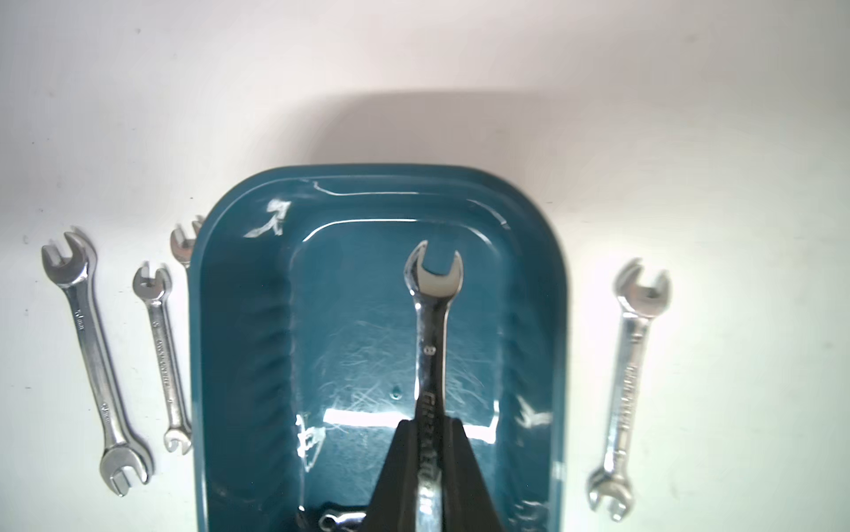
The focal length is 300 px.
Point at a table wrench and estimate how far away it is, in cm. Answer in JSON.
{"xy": [152, 291], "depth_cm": 20.3}
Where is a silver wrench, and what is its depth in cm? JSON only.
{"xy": [122, 457], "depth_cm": 21.3}
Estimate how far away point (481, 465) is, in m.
0.195
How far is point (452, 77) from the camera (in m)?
0.182
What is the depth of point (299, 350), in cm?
19.8
